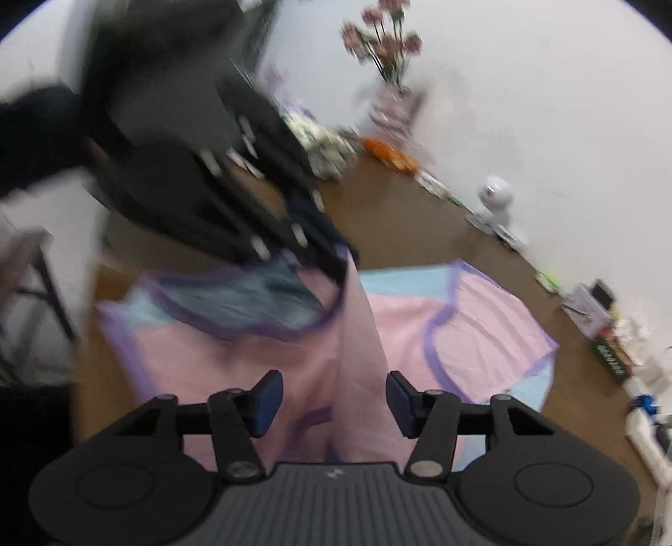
the flower vase at x=391, y=97 depth estimate:
82.5 cm
range offset the point at x=182, y=271 behind the point at x=358, y=333:
5.9 cm
nearer of the point at x=187, y=237 and the point at x=462, y=222:
the point at x=187, y=237
larger camera distance the point at x=329, y=263 or the point at x=342, y=149:
the point at x=342, y=149
dist the flower vase at x=391, y=97 to the point at x=342, y=149:
49.5 cm
the point at x=300, y=228 distance to camera:
18.5 cm
